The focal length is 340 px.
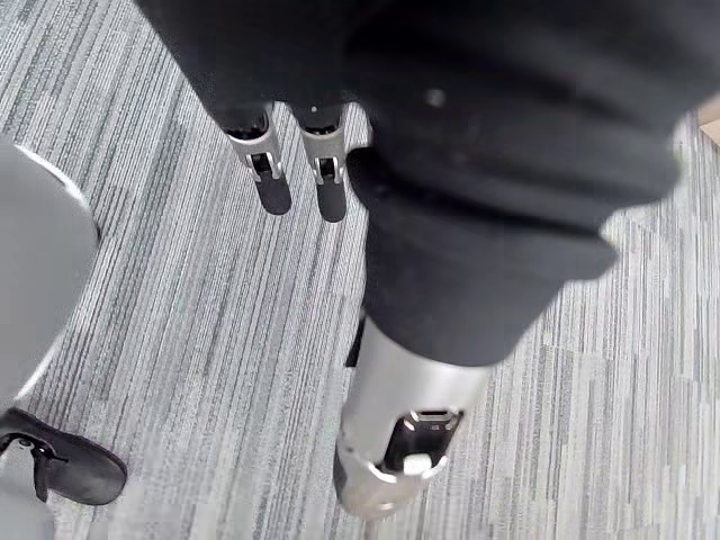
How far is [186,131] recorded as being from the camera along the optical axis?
54.7 centimetres

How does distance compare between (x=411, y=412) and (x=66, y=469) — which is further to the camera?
(x=66, y=469)

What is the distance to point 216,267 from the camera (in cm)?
54.8

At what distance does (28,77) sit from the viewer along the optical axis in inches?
18.09

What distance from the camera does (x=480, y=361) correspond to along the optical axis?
6.6cm

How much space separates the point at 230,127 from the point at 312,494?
2.100 ft

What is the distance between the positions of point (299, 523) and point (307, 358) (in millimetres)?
274

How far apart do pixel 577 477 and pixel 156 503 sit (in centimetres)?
99.5

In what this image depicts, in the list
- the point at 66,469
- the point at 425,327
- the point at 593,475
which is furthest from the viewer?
the point at 593,475

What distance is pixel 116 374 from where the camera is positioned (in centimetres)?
47.8

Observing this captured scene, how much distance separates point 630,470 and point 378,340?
4.628 ft

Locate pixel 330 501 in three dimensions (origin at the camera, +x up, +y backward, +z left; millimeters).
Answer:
(-393, -607, 73)

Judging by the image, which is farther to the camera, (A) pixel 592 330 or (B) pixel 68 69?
(A) pixel 592 330

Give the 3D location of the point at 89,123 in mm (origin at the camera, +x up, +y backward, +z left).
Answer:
(223, -488, 403)

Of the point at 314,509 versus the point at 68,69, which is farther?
the point at 314,509

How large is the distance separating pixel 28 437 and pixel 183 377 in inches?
6.92

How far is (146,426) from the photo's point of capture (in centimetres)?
49.1

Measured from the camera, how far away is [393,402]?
2.94 inches

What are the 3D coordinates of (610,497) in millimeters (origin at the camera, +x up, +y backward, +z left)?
(-640, -1002, -700)

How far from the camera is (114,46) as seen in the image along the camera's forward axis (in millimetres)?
512

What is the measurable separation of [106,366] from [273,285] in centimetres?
25.5

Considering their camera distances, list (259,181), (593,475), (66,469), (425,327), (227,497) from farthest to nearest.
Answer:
1. (593,475)
2. (227,497)
3. (66,469)
4. (259,181)
5. (425,327)

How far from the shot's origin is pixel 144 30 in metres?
0.537
